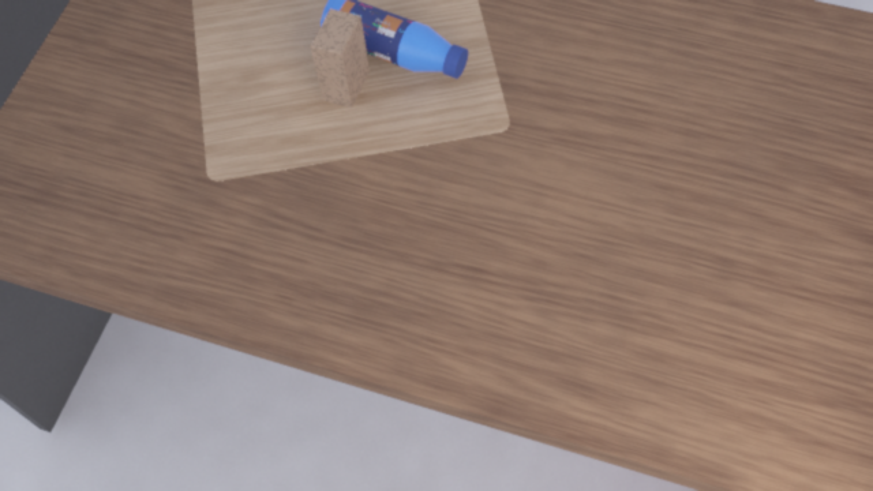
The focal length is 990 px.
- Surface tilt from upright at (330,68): 0 deg
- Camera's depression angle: 62 deg
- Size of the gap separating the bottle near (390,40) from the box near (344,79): 0.8 cm
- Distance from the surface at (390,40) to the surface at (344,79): 6.4 cm
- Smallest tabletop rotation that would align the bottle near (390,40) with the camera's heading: 60 deg
